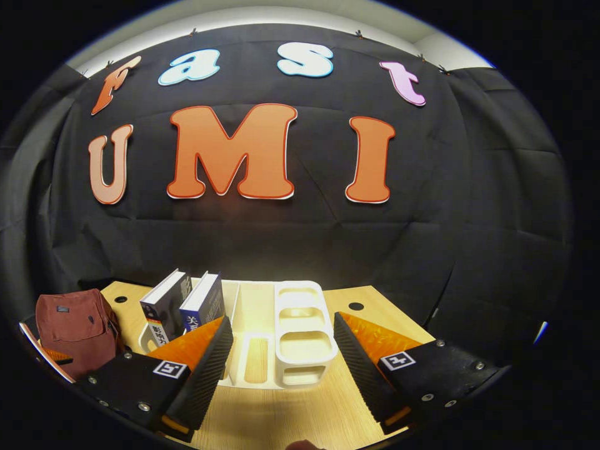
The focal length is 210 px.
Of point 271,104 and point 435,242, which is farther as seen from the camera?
point 435,242

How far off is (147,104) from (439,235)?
1155 mm

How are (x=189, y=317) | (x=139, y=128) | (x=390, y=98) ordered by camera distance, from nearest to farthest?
(x=189, y=317) → (x=139, y=128) → (x=390, y=98)

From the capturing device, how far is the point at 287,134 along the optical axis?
1.557ft

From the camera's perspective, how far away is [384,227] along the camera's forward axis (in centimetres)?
61.8

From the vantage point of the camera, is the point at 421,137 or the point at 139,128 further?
the point at 421,137

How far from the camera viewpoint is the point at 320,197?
54.6 centimetres

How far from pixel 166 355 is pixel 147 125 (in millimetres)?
665

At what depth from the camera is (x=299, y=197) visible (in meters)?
0.537

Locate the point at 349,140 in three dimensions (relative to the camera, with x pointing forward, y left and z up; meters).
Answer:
(0.505, -0.142, 0.262)

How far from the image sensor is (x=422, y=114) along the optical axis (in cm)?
52.9

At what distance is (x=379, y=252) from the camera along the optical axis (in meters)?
0.664

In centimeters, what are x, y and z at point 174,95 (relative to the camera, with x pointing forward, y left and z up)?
(40.2, 36.3, 46.0)

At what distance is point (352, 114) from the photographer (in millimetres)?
491

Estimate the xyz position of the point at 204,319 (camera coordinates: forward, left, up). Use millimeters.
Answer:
(232, 131, -151)

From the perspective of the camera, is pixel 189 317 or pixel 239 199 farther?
pixel 239 199

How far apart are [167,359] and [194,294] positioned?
227 mm

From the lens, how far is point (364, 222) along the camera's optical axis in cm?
59.8

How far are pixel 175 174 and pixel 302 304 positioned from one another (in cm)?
49.6

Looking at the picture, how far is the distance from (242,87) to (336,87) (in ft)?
0.910

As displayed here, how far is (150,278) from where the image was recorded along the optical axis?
574mm

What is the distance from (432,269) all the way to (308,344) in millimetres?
689

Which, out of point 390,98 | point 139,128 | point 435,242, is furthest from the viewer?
point 435,242
